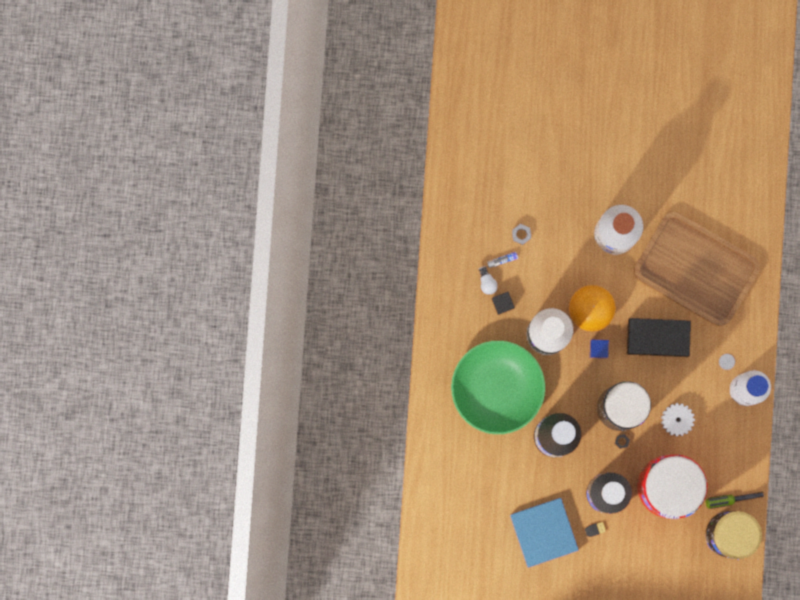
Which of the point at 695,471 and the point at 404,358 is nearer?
the point at 695,471

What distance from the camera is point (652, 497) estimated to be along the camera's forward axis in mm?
3792

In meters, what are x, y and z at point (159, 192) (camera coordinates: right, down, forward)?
(-0.425, -0.190, 4.822)

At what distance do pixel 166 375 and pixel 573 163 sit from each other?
3.704 feet

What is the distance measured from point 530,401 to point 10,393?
4.086 feet

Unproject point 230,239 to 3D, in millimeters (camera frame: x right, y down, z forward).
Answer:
(-299, -107, 4816)

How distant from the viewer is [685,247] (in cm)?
393.4

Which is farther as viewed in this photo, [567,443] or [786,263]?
[786,263]

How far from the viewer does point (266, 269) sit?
137.45 inches

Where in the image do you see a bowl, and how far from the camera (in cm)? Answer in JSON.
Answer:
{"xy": [498, 387], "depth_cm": 391.8}

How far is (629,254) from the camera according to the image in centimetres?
393.6

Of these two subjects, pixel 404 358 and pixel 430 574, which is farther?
pixel 404 358

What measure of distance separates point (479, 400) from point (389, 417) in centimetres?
88.9

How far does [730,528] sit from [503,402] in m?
0.377

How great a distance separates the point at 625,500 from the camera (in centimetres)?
380.5

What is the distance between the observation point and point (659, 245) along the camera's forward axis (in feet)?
12.906

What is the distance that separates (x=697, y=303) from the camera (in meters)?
3.928

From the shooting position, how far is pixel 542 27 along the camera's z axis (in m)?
3.960
